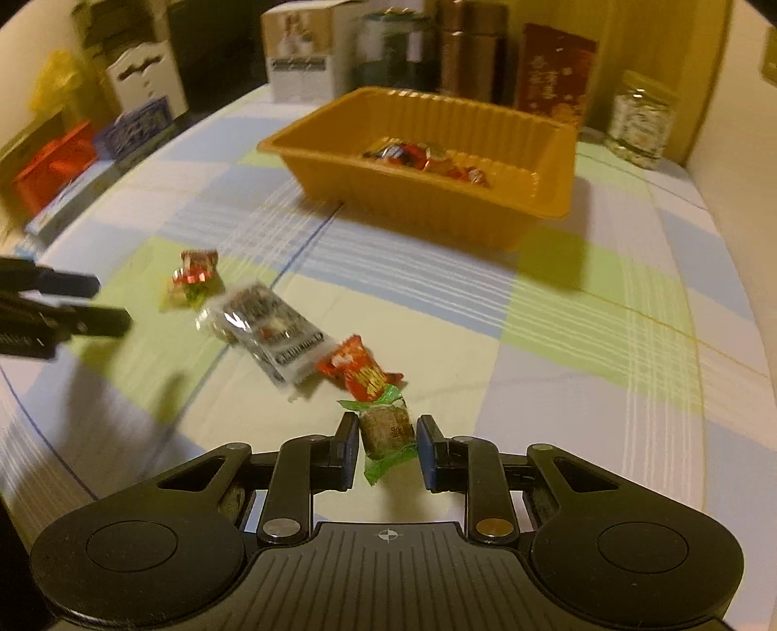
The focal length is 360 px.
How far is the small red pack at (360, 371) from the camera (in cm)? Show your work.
Actual span ≈ 2.4 cm
Opposite edges: (345, 389), (373, 357)
Apparent span = √((373 − 345)² + (389 − 357)²) = 43 px
Distance = focal length × actual span / apparent span = 360 × 2.4 / 43 = 20.1 cm
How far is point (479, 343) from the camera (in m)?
0.230
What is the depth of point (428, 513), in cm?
16.8
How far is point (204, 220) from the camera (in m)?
0.321
